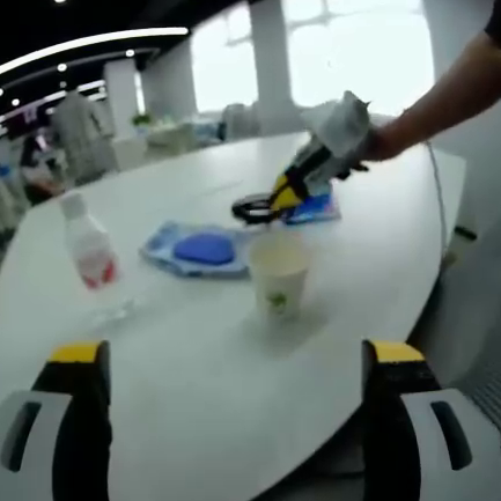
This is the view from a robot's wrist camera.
### Does the paper cup sit sideways between the white cap seen at x=72, y=201 and the image's left edge?
A. yes
B. no
B

### Which way would a fan aimed from the white cap seen at x=72, y=201 at the paper cup push the air, right or left as seen by the camera?
A. left
B. right
B

